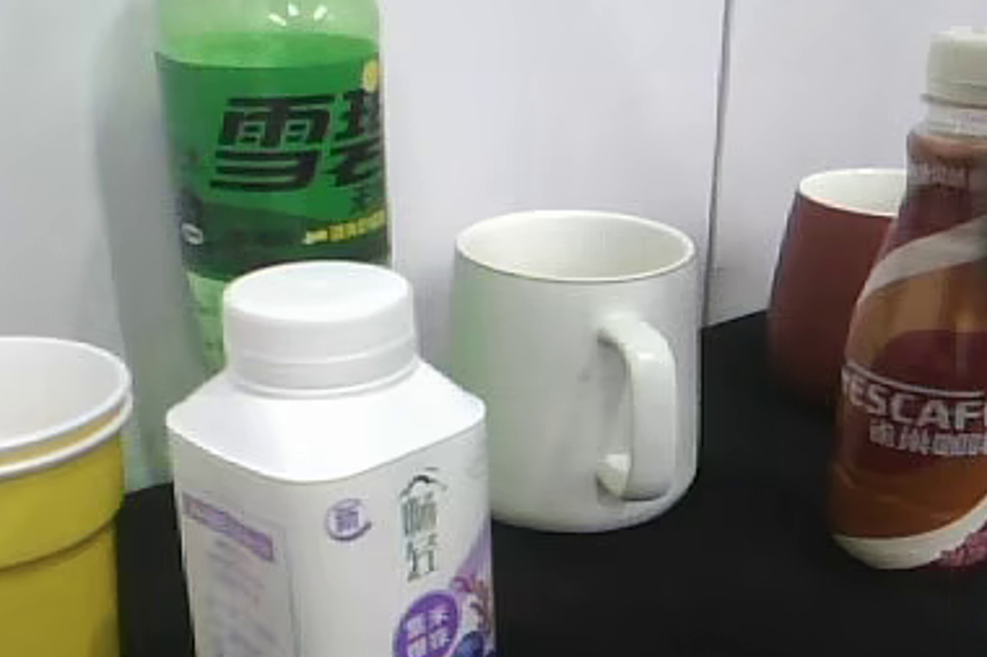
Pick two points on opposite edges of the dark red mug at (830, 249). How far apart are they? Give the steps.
Physical size ≈ 10.0 cm
Edges: (785, 380), (858, 169)
Apparent size = √((858 - 785)² + (380 - 169)²) = 223 px
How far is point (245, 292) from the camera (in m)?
0.27
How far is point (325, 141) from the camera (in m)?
0.35
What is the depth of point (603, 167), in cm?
54.8
